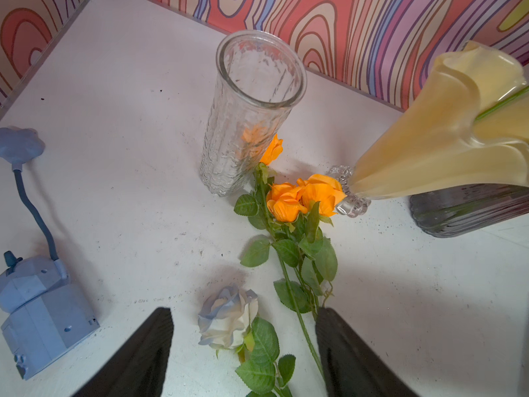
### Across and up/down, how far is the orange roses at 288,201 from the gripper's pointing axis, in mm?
65 right, 61 down

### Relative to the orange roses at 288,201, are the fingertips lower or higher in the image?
lower

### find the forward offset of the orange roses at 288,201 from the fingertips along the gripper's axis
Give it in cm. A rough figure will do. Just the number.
21

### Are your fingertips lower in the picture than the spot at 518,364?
no

